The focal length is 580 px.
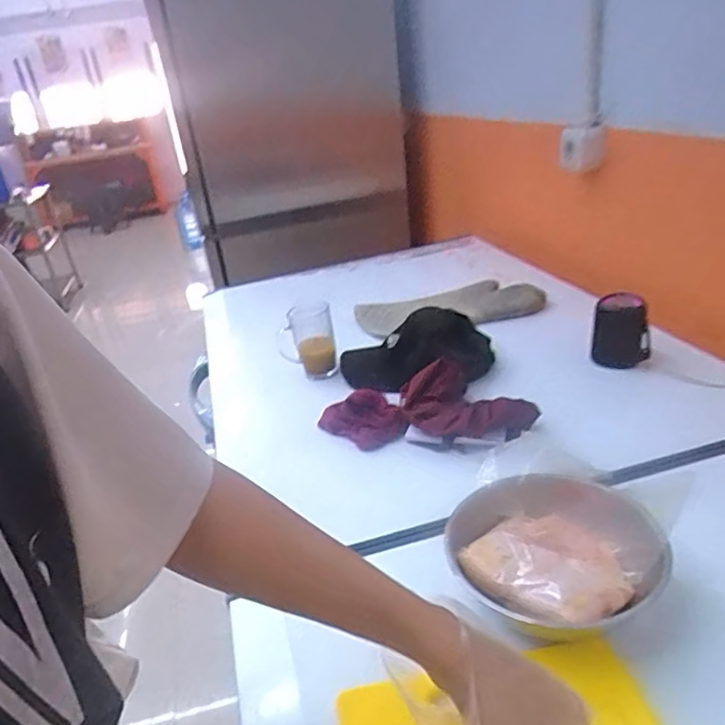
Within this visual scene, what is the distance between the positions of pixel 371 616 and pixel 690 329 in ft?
4.688

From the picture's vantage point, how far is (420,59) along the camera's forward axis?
182.3 centimetres

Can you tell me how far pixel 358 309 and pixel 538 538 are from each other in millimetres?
805

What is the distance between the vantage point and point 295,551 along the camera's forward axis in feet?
1.310

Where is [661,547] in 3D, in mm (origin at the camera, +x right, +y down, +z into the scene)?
(272, 169, 532)

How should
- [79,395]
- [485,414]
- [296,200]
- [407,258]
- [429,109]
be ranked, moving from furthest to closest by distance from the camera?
1. [296,200]
2. [429,109]
3. [407,258]
4. [485,414]
5. [79,395]

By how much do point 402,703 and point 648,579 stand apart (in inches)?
9.70

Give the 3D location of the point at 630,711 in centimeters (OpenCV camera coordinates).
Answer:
(20.3, 26.5, 43.6)

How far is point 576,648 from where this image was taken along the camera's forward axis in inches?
18.64

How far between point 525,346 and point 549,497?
0.560m

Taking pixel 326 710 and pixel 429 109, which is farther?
pixel 429 109

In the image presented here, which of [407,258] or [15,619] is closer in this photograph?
[15,619]

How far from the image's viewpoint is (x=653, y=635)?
1.775ft

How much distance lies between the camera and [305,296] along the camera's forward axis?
164.1cm

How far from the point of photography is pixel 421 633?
0.377 meters

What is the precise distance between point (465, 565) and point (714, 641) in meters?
0.229

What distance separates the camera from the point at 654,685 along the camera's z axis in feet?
1.695

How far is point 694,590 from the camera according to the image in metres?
0.575

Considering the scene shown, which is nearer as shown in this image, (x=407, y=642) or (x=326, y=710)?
(x=407, y=642)

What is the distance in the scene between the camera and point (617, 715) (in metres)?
0.433

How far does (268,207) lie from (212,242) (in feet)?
1.727

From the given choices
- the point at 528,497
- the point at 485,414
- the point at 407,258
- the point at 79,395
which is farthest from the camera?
the point at 407,258

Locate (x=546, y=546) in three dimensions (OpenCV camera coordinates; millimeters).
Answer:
(183, 183, 574)
